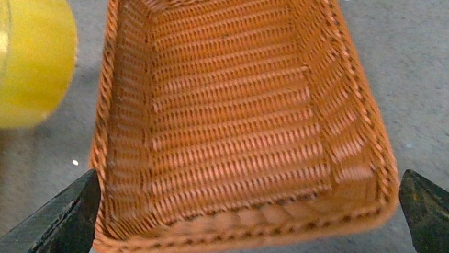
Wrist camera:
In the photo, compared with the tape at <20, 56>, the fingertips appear lower.
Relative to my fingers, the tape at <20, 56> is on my left.
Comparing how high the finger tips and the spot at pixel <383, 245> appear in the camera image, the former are higher.
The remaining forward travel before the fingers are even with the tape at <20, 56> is 12.4 cm.
